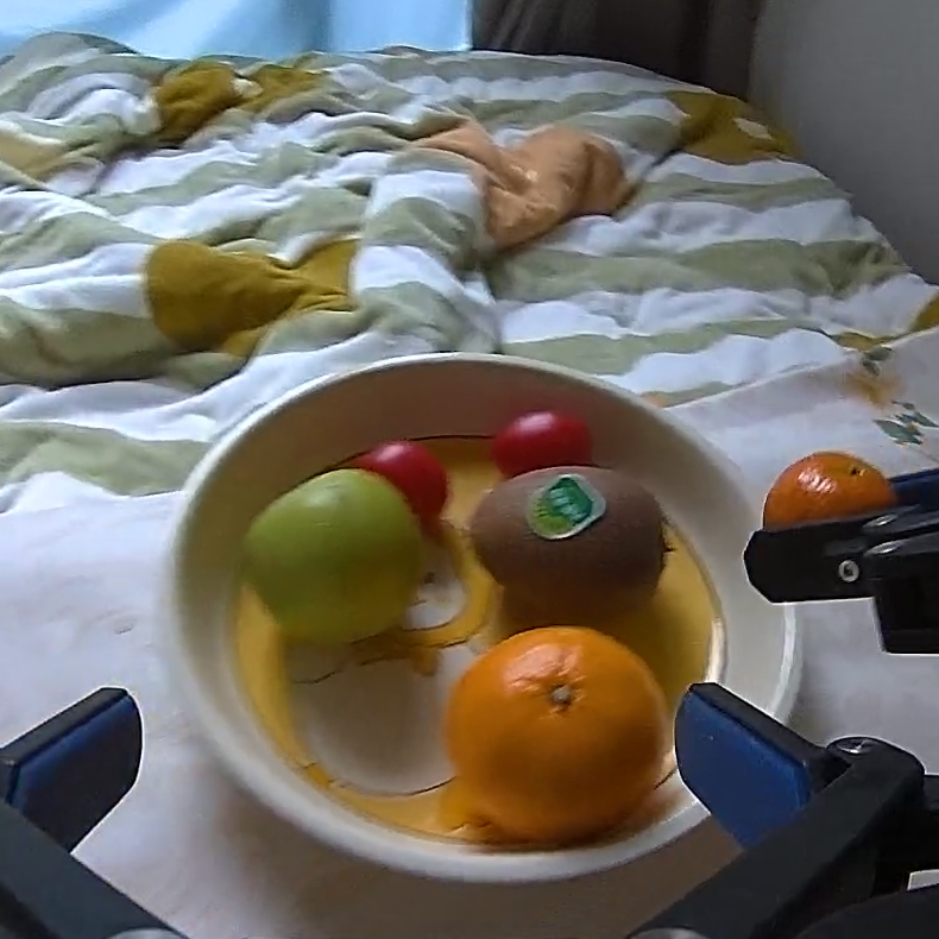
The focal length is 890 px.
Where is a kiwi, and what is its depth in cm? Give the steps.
Position in the image: (568, 542)
Edges: (475, 553), (664, 539)
Size in pixels = √((664 − 475)² + (553 − 539)²) = 190 px
Real size ≈ 5.9 cm
Distance = focal length × real size ÷ size in pixels = 890 × 5.9 ÷ 190 = 27.6 cm
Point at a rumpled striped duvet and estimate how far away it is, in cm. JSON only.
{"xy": [50, 282], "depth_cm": 66.1}
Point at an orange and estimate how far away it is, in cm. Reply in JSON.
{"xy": [554, 731], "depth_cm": 20.6}
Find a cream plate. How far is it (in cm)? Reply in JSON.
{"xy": [216, 499], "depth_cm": 28.2}
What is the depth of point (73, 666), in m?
0.269
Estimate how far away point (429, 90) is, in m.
1.029
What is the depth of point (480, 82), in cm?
106.6
